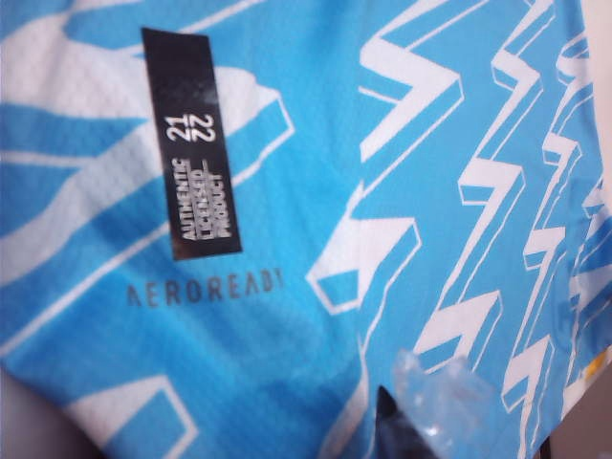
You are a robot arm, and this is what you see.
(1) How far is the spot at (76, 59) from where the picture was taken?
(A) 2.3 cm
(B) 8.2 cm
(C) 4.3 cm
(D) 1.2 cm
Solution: B
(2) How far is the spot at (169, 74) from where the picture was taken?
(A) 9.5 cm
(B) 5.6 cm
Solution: A
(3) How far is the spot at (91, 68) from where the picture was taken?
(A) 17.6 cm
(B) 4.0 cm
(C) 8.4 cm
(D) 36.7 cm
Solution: C
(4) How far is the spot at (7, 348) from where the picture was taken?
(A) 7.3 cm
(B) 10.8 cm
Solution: A
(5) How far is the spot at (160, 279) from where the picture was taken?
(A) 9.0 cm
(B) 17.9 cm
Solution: A
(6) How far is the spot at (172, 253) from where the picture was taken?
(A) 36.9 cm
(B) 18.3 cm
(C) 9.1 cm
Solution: C
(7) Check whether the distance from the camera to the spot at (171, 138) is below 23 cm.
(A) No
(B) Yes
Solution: B
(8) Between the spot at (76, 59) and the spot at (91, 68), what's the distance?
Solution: 0.3 cm
